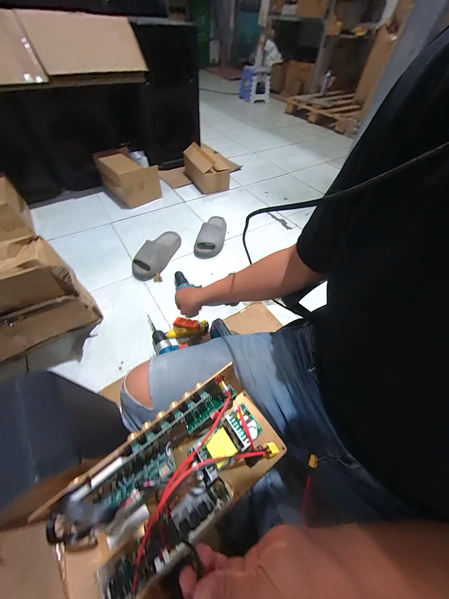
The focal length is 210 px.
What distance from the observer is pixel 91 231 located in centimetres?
101.7

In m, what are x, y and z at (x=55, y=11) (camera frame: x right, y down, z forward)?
(-0.668, -1.138, 0.827)

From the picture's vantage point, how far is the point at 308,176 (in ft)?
5.223

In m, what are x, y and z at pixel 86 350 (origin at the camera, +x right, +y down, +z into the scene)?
(-0.430, 0.159, 0.652)

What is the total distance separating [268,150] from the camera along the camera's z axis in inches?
71.50

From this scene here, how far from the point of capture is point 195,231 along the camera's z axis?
112.7cm

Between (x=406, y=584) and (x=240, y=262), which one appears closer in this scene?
(x=406, y=584)

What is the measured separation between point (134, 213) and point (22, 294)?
0.813m

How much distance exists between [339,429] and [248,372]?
158mm

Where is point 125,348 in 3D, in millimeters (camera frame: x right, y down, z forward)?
(-316, 155, 667)

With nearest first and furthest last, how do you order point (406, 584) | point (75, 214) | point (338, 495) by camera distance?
point (406, 584) < point (338, 495) < point (75, 214)

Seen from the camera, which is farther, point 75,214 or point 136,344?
point 75,214

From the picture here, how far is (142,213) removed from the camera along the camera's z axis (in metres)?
1.119

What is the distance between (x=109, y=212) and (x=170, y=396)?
110.8cm

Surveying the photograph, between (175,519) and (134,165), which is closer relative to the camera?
(175,519)

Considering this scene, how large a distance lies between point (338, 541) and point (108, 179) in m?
1.516

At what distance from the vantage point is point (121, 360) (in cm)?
64.1

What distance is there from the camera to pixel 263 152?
5.855 ft

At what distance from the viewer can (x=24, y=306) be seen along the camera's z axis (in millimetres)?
472

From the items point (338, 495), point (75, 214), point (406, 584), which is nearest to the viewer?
point (406, 584)

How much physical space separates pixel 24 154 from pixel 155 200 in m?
0.659

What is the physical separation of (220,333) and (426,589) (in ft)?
1.669

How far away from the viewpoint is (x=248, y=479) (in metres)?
0.323
